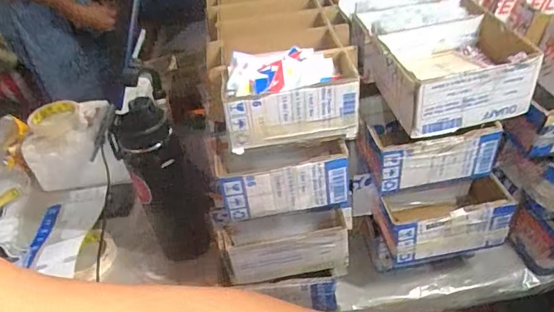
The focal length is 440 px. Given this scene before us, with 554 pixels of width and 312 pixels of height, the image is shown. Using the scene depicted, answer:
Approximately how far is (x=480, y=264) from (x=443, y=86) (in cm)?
32.4

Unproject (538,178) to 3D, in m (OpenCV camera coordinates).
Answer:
(0.351, 0.030, 0.580)

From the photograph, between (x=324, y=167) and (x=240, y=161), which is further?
(x=240, y=161)

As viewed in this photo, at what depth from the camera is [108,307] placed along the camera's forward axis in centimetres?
30.1

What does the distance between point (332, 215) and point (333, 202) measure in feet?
0.20

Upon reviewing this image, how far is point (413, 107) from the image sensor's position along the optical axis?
19.60 inches

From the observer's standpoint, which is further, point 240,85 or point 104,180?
point 104,180

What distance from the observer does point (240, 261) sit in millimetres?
539

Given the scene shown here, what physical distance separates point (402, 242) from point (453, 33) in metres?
0.29

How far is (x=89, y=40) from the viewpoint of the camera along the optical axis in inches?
58.90

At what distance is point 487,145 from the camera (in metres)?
0.53

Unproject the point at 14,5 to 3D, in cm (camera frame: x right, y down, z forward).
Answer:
(-85.5, -49.1, 148.0)

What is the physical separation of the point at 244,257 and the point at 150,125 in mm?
203

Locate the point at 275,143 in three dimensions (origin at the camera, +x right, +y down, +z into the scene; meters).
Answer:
(-0.001, -0.014, 0.513)

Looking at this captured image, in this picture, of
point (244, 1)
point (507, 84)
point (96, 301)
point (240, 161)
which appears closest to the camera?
point (96, 301)

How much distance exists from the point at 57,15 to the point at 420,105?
1350mm

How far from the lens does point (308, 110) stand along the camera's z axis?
487mm

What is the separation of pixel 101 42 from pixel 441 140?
130.5 cm

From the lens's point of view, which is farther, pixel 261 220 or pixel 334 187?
pixel 261 220

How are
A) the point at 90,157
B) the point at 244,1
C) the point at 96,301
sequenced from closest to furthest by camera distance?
the point at 96,301 → the point at 244,1 → the point at 90,157

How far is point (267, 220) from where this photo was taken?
0.58 metres

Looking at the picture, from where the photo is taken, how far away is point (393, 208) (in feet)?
2.08

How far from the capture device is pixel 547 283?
616 millimetres
